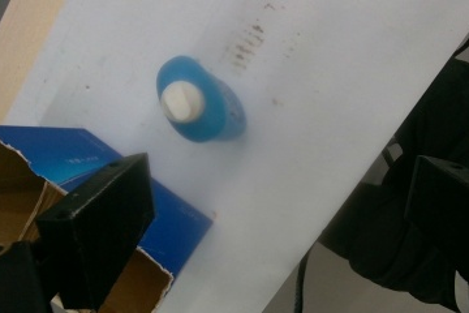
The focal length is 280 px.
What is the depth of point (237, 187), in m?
0.42
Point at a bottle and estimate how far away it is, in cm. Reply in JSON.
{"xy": [199, 103], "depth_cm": 22.3}
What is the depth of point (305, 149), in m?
0.40
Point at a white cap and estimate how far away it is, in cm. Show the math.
Position in the image: (181, 101)
Endpoints: (160, 101), (203, 101)
Size in pixels = 203 − 160 = 43 px
True size ≈ 3.3 cm
Depth = focal length × true size ÷ size in pixels = 280 × 3.3 ÷ 43 = 21.5 cm
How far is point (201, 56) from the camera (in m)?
0.40
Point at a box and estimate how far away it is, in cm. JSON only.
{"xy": [35, 161], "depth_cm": 28.3}
